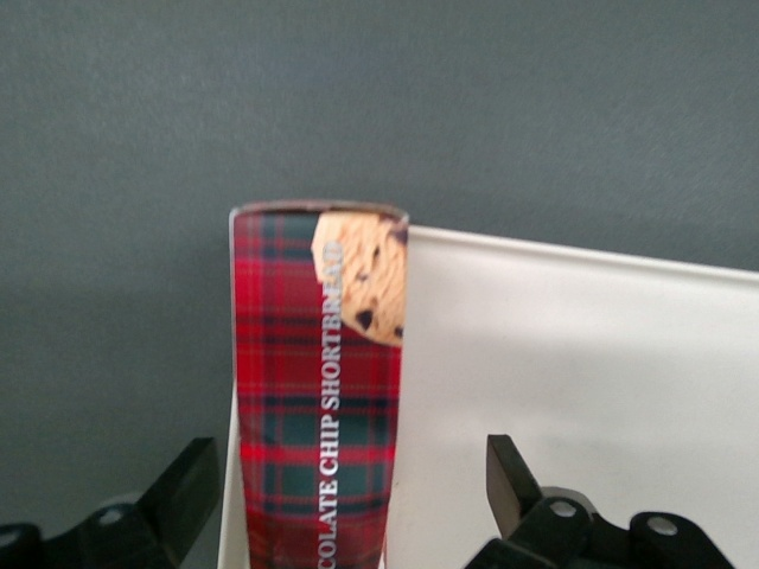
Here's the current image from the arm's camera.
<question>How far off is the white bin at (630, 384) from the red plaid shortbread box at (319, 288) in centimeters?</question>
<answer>About 17.6 cm, straight-line.</answer>
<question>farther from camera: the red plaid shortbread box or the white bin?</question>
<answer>I'd go with the white bin.</answer>
